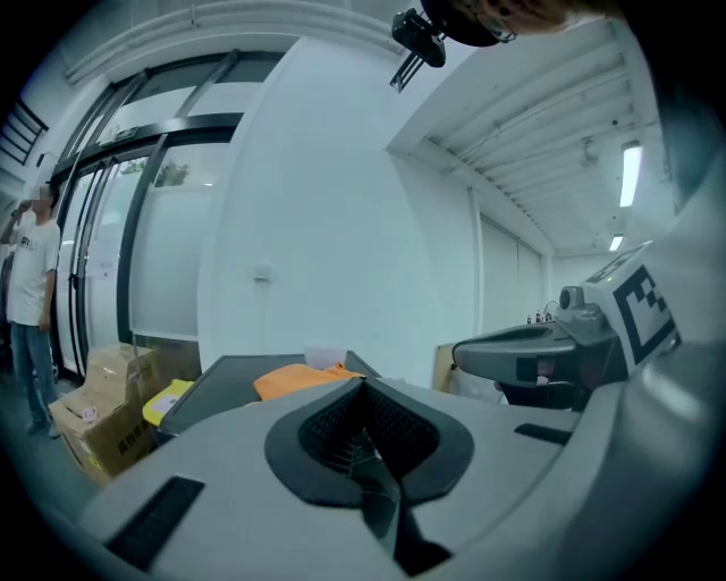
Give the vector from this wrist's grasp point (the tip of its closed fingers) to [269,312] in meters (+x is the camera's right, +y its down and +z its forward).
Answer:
(-0.545, 0.065, 0.799)

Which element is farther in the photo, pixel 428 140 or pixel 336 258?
pixel 428 140

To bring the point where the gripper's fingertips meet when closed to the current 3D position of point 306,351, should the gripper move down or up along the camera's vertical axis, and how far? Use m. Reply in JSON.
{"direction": "down", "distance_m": 0.157}

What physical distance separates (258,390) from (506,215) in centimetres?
317.2

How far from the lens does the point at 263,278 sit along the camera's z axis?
2.932ft

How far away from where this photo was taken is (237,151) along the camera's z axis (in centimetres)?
77.5

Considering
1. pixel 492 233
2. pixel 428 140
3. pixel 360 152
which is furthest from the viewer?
pixel 492 233

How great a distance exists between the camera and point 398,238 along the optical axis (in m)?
1.239

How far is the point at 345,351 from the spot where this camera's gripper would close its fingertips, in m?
0.495

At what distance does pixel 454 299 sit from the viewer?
149.9 centimetres

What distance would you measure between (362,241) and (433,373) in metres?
1.313

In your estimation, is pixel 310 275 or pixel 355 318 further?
pixel 355 318

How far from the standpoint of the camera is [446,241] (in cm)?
145.3

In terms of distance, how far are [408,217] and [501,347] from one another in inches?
53.60

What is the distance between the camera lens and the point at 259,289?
885 millimetres

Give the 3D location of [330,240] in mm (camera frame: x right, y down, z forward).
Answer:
(-205, -327, 1040)

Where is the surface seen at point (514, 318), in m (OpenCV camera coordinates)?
(2.450, 0.426, 2.242)

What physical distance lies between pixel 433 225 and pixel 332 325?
1.182m

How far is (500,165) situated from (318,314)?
7.664 ft

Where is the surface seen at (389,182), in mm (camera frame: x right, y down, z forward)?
(207, -866, 1207)

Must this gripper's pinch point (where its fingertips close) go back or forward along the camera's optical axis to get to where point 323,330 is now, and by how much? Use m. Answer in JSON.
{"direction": "forward", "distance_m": 0.922}

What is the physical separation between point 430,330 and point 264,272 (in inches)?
51.31

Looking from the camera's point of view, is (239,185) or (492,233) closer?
(239,185)

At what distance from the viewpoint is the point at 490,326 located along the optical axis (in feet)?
6.254

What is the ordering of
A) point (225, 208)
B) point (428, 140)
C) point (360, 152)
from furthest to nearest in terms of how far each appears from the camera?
point (428, 140)
point (360, 152)
point (225, 208)

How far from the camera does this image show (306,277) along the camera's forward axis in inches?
38.97

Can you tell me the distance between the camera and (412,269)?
4.232 feet
